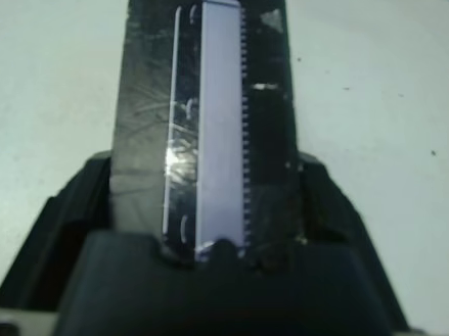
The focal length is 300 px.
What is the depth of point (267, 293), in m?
0.051
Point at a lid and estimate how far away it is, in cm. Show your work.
Position in the image: (203, 110)
Endpoints: (116, 117), (294, 117)
Size in pixels = 294 - 116 = 178 px
Actual size ≈ 5.9 cm
Distance from the camera = focal length * actual size / size in pixels = 300 * 5.9 / 178 = 9.9 cm
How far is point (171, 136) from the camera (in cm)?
9.6
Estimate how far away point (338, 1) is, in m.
0.221
